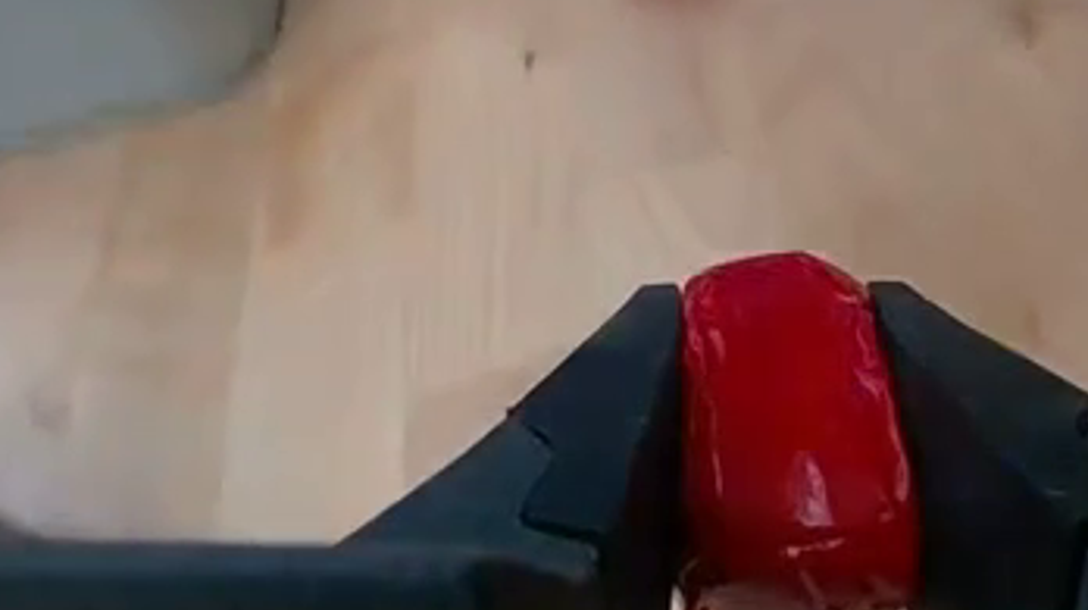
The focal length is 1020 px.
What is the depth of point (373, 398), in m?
0.237
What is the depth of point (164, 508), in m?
0.235
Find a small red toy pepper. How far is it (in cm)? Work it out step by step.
Position in the image: (795, 470)
Edge pixels: (685, 483), (910, 488)
Span in pixels = √((910 − 685)² + (488 − 483)²) = 225 px
Physical span ≈ 1.8 cm
Distance = focal length × physical span ÷ span in pixels = 1020 × 1.8 ÷ 225 = 8.2 cm
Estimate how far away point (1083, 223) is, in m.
0.218
